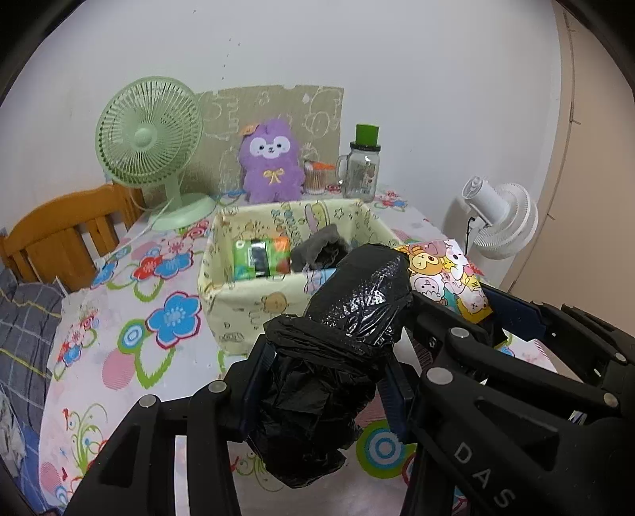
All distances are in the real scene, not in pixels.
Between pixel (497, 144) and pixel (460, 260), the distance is 93 cm.
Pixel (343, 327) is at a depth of 9 cm.
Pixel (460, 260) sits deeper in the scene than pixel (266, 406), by 5 cm.
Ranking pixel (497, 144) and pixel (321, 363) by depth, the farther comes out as pixel (497, 144).
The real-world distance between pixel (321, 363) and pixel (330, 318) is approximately 2 cm.
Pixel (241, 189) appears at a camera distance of 60 cm.
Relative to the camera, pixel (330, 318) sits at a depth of 9 cm.
